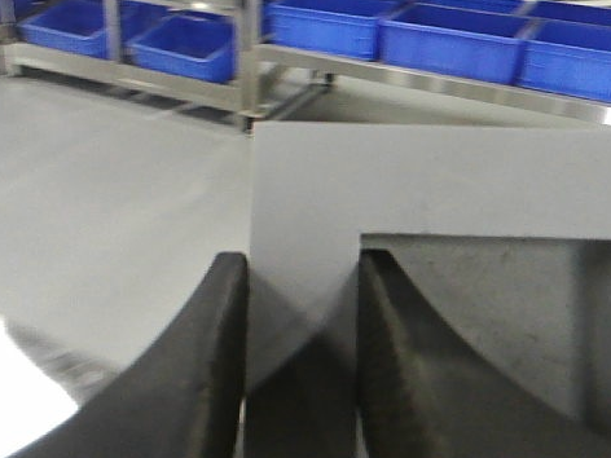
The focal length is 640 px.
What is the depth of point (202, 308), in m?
0.094
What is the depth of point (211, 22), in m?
2.840
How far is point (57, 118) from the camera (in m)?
2.688
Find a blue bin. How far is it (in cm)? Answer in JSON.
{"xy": [451, 42], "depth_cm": 217.8}
